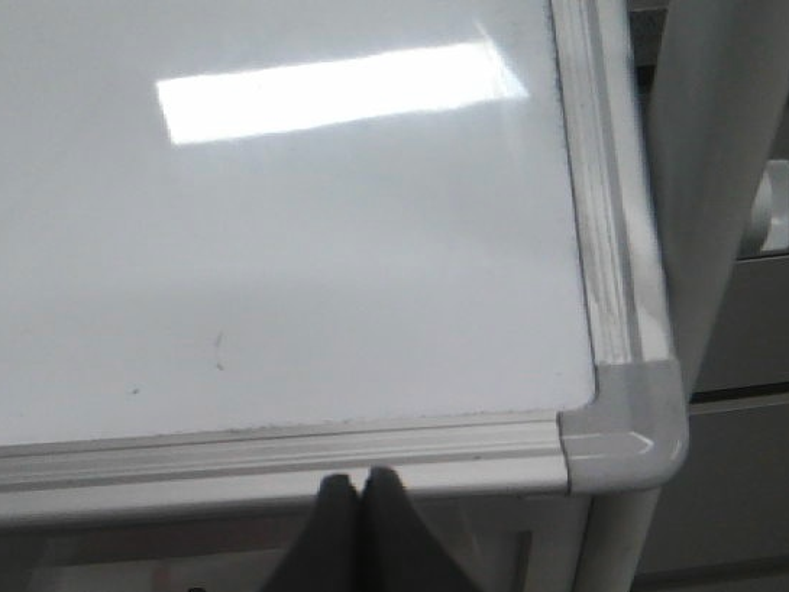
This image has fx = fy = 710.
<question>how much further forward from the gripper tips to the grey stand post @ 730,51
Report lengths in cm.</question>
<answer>About 6.3 cm</answer>
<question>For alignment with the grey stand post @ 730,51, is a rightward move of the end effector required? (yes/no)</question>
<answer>Yes</answer>
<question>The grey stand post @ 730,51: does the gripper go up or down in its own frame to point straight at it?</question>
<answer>Up</answer>
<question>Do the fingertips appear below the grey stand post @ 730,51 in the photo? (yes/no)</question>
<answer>Yes</answer>
